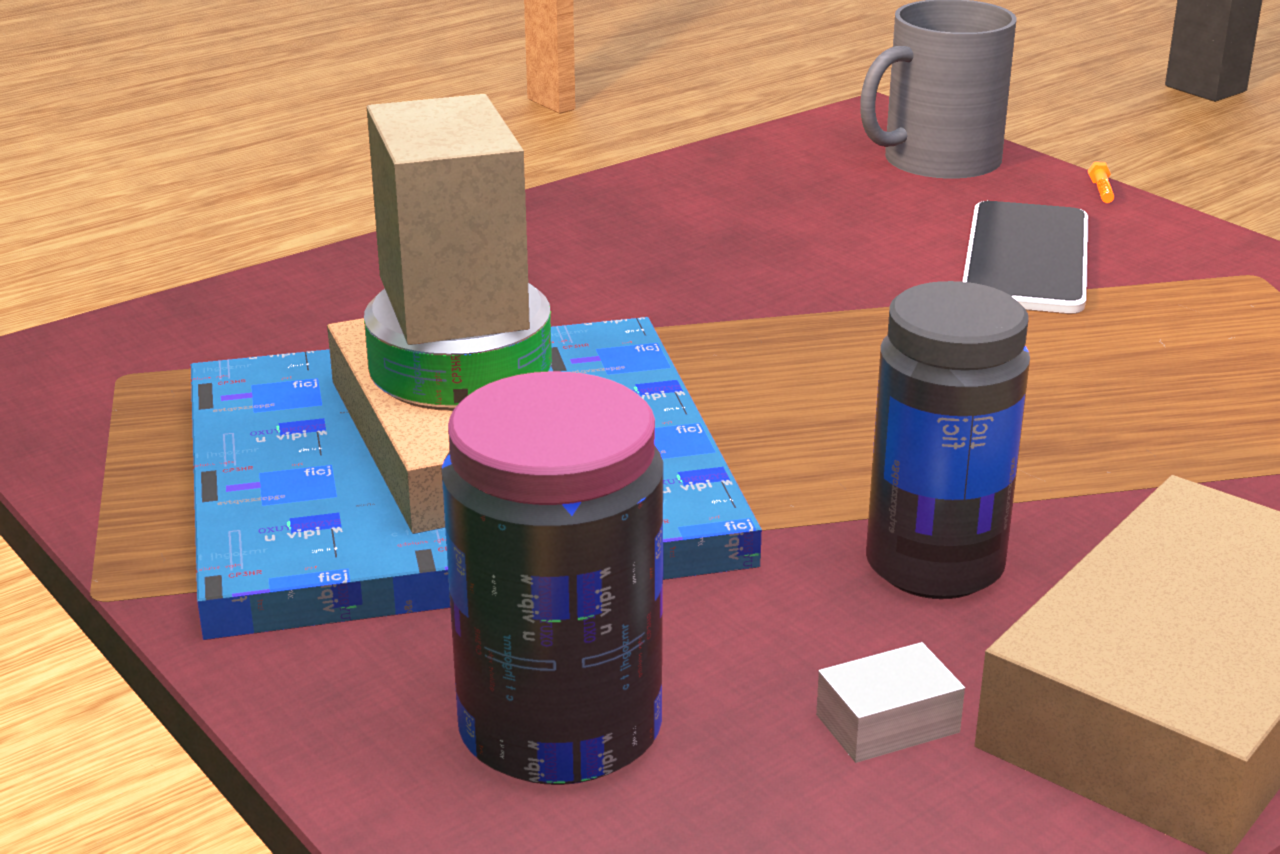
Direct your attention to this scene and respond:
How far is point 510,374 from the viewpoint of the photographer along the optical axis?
31.68 inches

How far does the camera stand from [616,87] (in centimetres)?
332.9

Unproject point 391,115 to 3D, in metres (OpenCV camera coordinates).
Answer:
(-0.109, -0.137, 0.795)

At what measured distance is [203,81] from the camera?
336.1cm

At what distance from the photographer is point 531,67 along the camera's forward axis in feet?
10.58

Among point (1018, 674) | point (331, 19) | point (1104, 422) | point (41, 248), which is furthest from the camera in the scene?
point (331, 19)

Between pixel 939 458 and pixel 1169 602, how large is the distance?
10.7 cm

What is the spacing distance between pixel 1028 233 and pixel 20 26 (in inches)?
120.04

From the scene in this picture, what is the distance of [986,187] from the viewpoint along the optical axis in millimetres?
1186

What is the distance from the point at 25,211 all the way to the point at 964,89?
79.63 inches

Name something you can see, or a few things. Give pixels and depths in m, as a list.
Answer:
- box (450, 217): 0.764 m
- bolt (1102, 180): 1.170 m

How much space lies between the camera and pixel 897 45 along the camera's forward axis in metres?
1.19

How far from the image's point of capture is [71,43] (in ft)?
11.69

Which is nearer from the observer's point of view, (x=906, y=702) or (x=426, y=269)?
(x=906, y=702)

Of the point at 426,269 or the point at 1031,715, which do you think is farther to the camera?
the point at 426,269

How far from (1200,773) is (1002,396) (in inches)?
6.79

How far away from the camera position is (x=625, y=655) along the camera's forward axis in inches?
25.43

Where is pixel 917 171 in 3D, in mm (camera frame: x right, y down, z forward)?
(185, -171, 1205)
